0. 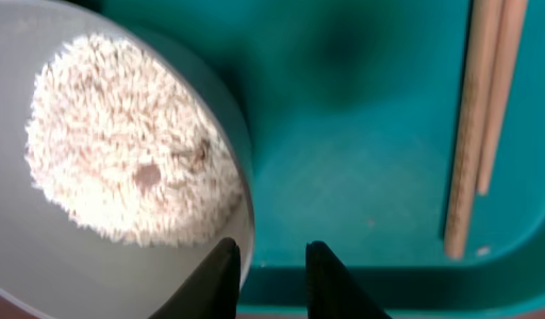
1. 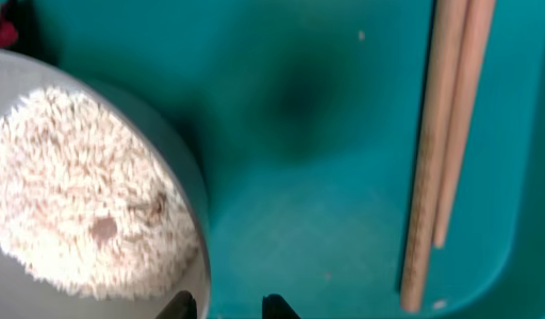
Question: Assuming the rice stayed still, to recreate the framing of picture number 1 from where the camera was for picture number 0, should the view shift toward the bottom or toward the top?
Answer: toward the top

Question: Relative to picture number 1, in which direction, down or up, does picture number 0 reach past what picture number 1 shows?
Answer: down

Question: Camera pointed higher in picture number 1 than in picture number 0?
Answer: yes

